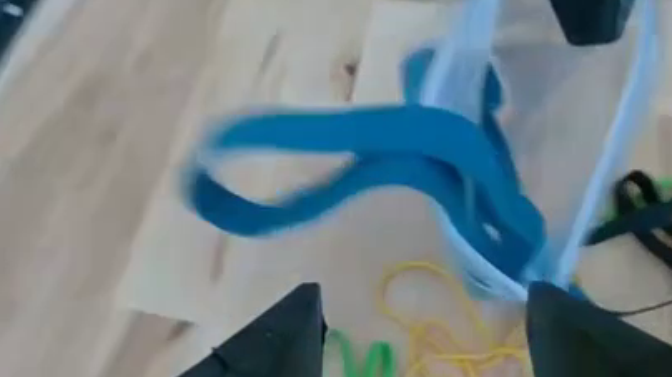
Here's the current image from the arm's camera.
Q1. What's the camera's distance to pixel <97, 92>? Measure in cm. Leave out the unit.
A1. 30.5

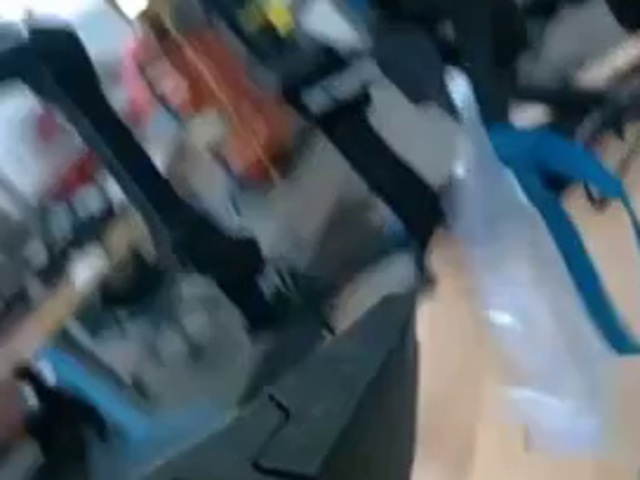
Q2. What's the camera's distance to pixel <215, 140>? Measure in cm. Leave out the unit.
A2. 462.1

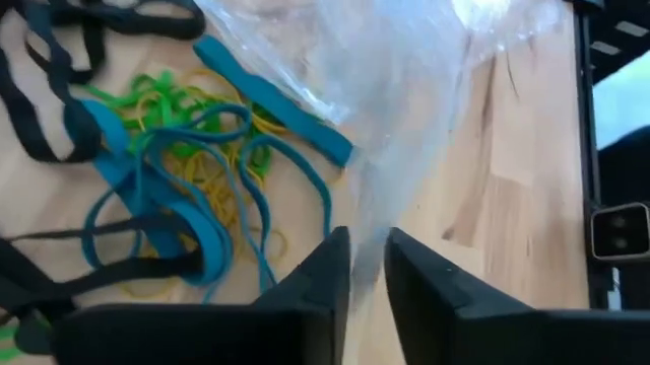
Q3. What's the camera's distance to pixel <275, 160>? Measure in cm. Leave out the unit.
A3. 26.5

